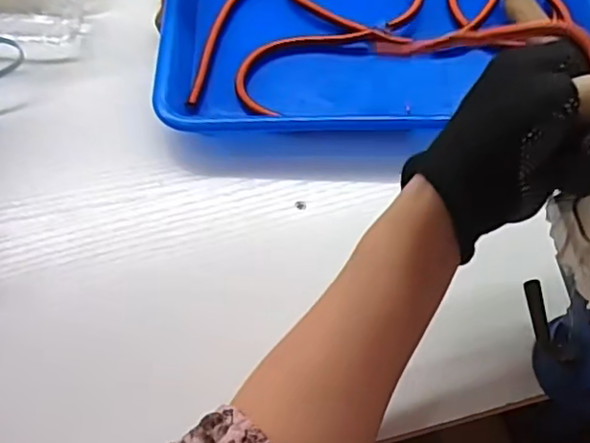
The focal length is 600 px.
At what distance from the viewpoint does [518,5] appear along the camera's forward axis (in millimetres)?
481

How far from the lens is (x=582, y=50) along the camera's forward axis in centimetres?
31.8

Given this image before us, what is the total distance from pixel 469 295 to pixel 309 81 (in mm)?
211

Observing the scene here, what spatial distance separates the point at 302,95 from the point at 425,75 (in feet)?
0.302

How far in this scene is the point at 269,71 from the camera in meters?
0.475

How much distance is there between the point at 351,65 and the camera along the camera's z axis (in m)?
0.474

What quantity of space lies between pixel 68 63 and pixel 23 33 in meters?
0.041

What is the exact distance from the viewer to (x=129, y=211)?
1.371ft

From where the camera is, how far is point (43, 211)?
1.388ft

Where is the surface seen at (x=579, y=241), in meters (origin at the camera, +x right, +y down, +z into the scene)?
(0.154, 0.012, 0.316)

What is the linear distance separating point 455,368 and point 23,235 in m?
0.295

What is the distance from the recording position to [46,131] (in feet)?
1.595

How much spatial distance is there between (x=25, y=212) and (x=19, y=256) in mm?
36

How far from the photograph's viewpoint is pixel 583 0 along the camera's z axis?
49.6cm

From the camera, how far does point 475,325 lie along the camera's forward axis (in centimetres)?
35.0

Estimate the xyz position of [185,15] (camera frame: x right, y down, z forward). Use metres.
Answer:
(-0.082, -0.152, 0.493)

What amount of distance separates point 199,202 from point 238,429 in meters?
0.201

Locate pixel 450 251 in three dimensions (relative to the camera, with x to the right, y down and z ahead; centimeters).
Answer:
(7.8, 1.6, 29.3)
